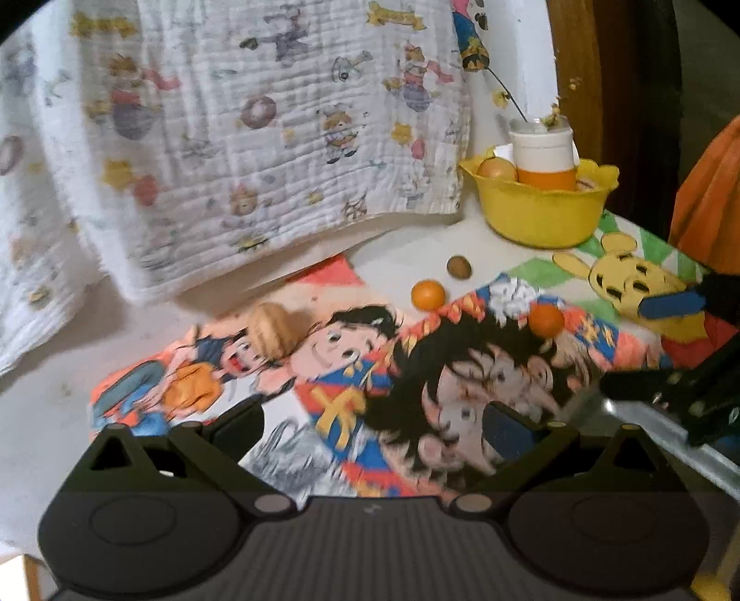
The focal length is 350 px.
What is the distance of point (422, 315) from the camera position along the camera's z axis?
0.346m

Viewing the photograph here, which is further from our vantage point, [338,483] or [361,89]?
[361,89]

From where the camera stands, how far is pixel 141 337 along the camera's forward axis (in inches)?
13.33

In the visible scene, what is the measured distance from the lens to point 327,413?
26.7 centimetres

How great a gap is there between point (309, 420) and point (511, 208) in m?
0.326

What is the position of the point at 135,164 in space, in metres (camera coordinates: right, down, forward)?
(-0.200, -0.131, 0.214)

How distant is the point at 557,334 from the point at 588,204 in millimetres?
177

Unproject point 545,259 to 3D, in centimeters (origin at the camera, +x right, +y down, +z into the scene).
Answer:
(21.8, -7.8, 39.4)

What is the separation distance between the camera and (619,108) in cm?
36.4

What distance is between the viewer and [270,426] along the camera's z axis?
0.265 metres

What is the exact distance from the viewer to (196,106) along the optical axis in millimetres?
238

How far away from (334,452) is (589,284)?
1.084ft

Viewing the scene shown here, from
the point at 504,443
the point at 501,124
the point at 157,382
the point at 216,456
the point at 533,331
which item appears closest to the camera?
the point at 216,456

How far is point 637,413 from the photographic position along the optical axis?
199 millimetres

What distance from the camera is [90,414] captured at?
0.964 feet

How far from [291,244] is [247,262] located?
5.4 cm

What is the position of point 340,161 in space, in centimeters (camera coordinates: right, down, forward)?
(-3.7, -17.5, 34.6)

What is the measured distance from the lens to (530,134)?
332 millimetres

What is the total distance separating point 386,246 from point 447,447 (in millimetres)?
298

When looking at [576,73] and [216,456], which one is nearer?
[216,456]

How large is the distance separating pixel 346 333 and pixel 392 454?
149 mm

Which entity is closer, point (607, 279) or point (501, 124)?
point (607, 279)

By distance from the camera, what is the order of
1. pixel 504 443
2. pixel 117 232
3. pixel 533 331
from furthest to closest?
pixel 533 331
pixel 117 232
pixel 504 443
